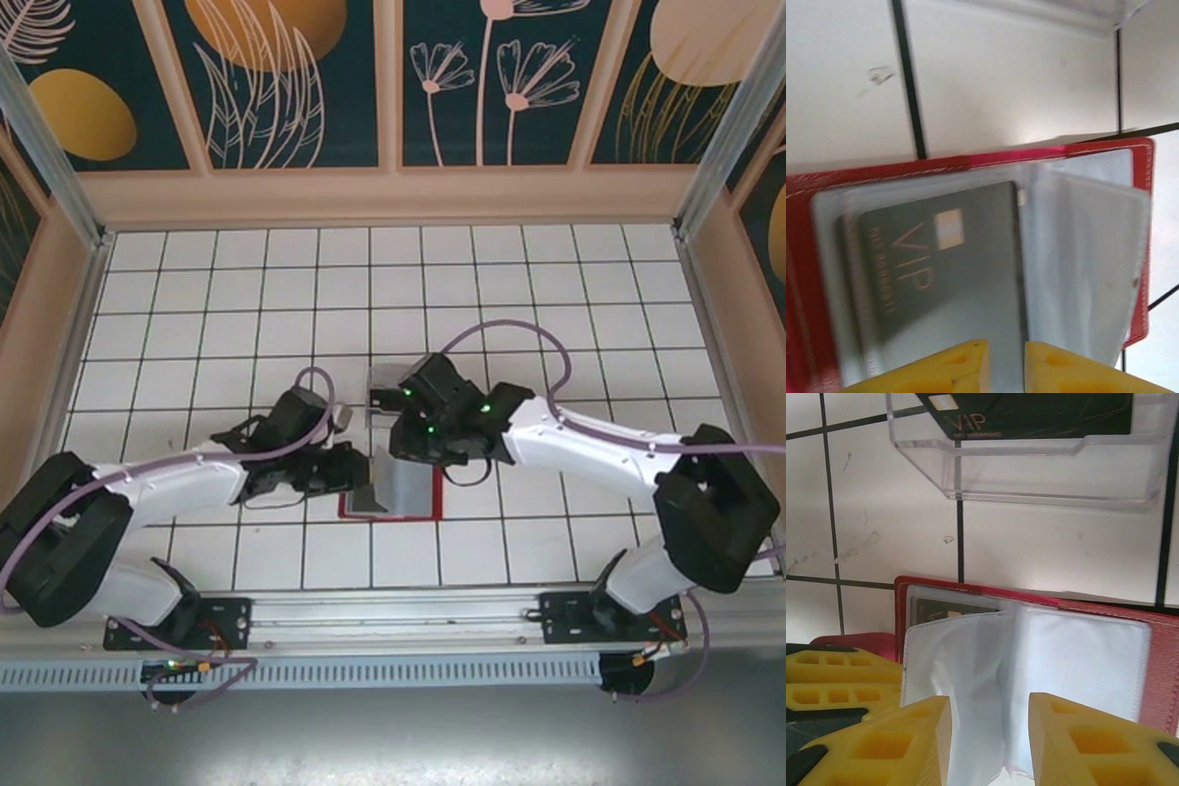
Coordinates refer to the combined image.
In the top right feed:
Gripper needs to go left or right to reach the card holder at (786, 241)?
left
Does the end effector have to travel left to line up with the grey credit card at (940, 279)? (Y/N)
Y
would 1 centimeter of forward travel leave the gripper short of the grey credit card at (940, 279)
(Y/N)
Y
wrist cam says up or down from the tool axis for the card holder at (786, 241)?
up
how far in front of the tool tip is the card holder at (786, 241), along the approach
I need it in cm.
approx. 0.7 centimeters
